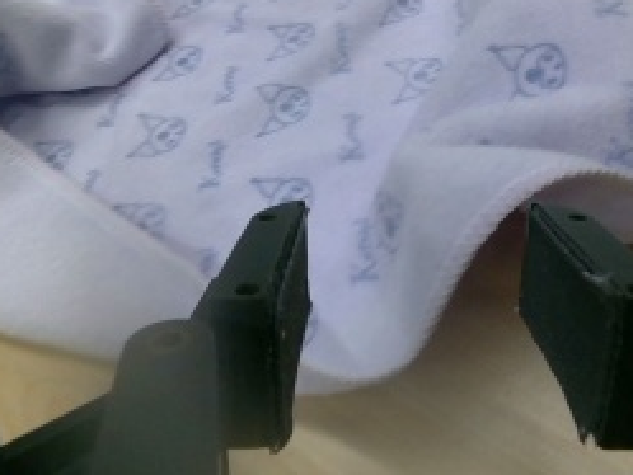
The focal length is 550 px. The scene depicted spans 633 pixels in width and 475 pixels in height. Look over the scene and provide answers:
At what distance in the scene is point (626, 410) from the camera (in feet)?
0.230

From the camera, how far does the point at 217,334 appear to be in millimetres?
73

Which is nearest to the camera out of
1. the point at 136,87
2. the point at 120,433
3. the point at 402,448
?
the point at 120,433

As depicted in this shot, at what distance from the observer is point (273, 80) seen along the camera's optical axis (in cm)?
25.2

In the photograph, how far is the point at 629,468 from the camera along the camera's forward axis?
0.450ft

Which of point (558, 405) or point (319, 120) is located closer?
point (558, 405)

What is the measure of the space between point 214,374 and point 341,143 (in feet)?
0.555

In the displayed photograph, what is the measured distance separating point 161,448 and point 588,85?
0.157 meters

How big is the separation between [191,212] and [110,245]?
0.120 ft

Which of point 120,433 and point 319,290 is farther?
point 319,290

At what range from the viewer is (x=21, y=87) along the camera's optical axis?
29.1cm

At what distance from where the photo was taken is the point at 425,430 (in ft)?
0.525

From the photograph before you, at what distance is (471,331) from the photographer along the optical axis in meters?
0.171

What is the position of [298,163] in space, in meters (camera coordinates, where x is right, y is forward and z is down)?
(-0.007, 0.224, -0.030)

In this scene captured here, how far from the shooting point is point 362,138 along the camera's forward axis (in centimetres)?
22.1

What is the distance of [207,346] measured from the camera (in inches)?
2.63

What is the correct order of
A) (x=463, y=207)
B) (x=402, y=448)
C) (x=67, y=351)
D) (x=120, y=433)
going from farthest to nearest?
(x=67, y=351) > (x=402, y=448) > (x=463, y=207) > (x=120, y=433)

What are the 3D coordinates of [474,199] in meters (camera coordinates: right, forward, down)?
(0.035, 0.119, -0.008)

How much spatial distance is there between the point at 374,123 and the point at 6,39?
18.8 cm

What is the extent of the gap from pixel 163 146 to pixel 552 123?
16.8 centimetres

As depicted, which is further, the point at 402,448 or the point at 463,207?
the point at 402,448

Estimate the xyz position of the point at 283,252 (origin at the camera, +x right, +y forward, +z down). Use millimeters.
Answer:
(-5, 84, 2)
